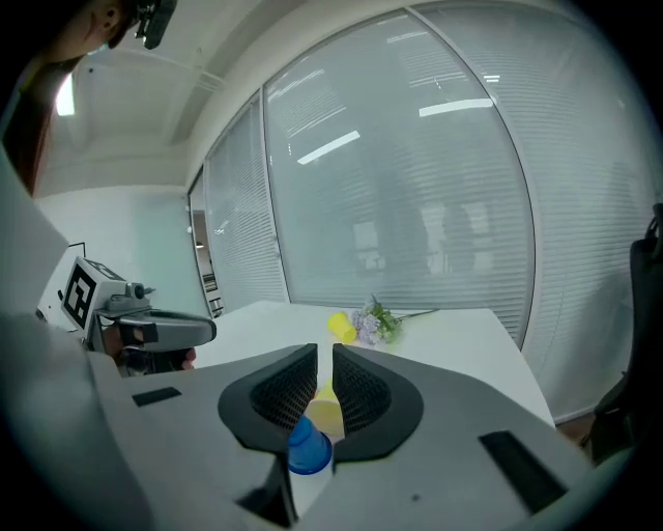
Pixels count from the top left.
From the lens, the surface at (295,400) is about 7 centimetres away.
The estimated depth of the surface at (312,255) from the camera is 73 centimetres.
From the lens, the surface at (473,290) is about 41 centimetres away.
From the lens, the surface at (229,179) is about 105 centimetres away.
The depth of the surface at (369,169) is 52 centimetres.
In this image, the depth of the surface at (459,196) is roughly 39 centimetres.
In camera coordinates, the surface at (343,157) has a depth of 56 centimetres.
